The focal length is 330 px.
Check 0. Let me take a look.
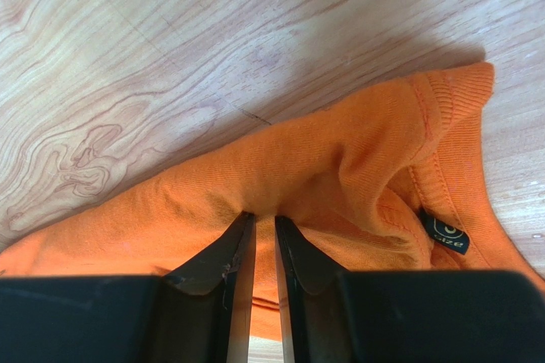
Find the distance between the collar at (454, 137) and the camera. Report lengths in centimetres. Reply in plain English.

The camera is separated from the collar at (454, 137) by 10.4 centimetres.

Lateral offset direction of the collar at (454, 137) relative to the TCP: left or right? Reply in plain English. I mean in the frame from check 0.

Compared with the jaws, the collar at (454, 137) is off to the right.

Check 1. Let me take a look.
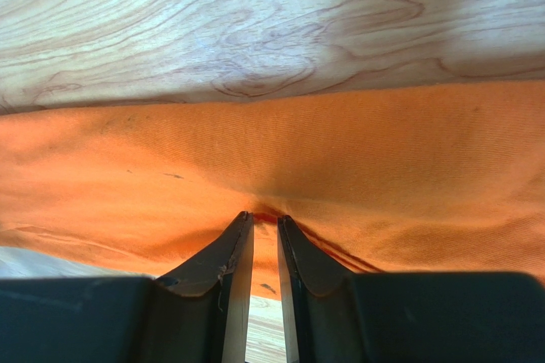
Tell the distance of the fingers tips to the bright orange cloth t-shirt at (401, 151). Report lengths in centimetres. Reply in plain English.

Straight-line range from the fingertips to the bright orange cloth t-shirt at (401, 151): 6.9 centimetres.

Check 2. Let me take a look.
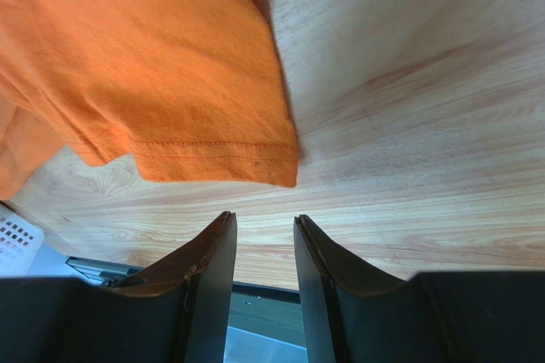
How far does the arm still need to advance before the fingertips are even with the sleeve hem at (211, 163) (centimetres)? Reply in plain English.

The remaining forward travel before the fingers are even with the sleeve hem at (211, 163) is 2.7 centimetres.

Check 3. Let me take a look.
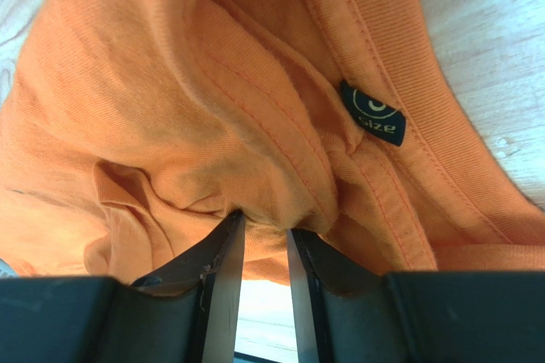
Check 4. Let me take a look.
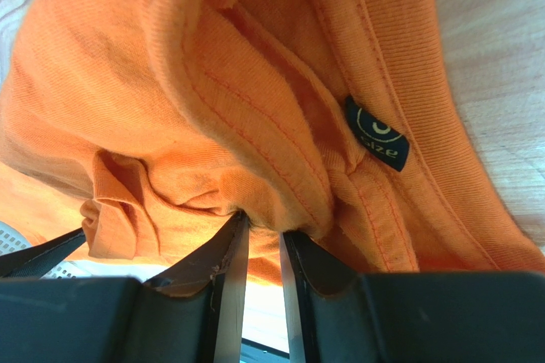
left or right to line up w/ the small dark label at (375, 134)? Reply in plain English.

Relative to the end effector, the small dark label at (375, 134) falls on the right.

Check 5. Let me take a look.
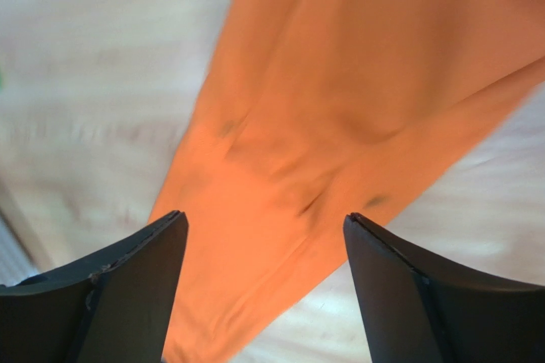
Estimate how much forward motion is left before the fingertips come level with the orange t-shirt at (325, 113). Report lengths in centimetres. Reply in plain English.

The gripper's remaining advance to be level with the orange t-shirt at (325, 113) is 8.6 centimetres.

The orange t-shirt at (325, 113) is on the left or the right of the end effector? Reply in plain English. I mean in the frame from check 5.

To reach the orange t-shirt at (325, 113), the hand has to go right.

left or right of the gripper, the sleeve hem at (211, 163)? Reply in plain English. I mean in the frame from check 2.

The sleeve hem at (211, 163) lies to the gripper's left.

